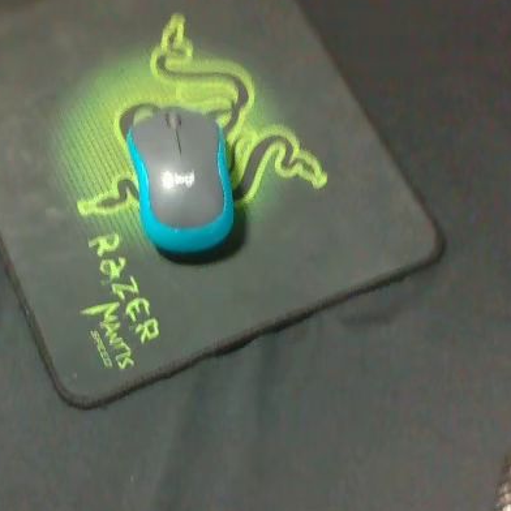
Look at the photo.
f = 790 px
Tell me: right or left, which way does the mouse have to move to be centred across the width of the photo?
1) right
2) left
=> 1)
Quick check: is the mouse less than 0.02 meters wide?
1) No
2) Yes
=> 1)
